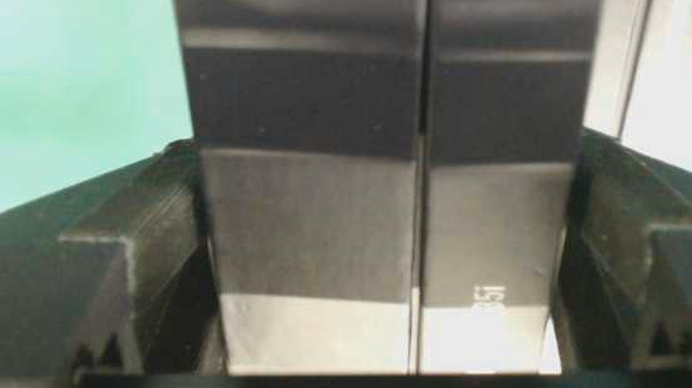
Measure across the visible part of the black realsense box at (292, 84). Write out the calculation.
True span ≈ 2.8 cm
Edge pixels: (188, 84), (420, 84)
Span in pixels = 420 − 188 = 232 px
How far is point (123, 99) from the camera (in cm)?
41.9
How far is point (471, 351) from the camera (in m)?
0.126
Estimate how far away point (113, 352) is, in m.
0.094
